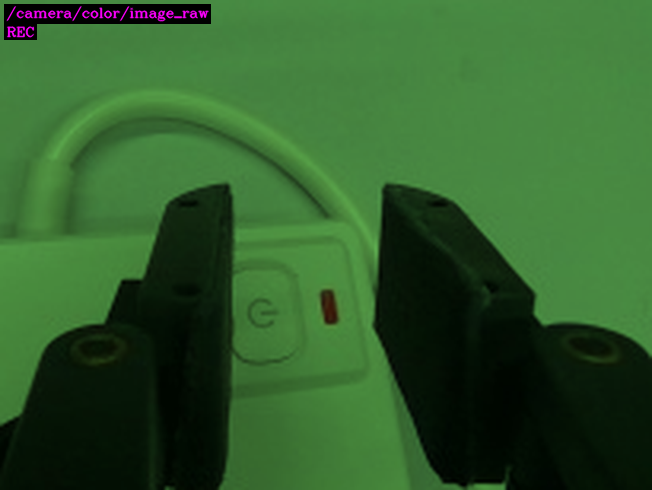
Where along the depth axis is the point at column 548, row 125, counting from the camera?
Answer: It's about 8.0 inches away.
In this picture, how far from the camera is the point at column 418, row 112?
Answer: It's 7.4 inches away.
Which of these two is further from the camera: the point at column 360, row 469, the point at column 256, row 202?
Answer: That would be the point at column 256, row 202.
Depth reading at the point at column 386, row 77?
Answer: Roughly 7.4 inches.
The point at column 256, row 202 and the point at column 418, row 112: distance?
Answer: Roughly 2.1 inches in a straight line.
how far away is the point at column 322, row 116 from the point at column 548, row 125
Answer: approx 2.7 inches
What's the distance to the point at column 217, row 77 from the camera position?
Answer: 6.7 inches, roughly.
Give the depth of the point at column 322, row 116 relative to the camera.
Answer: Somewhere near 7.0 inches.
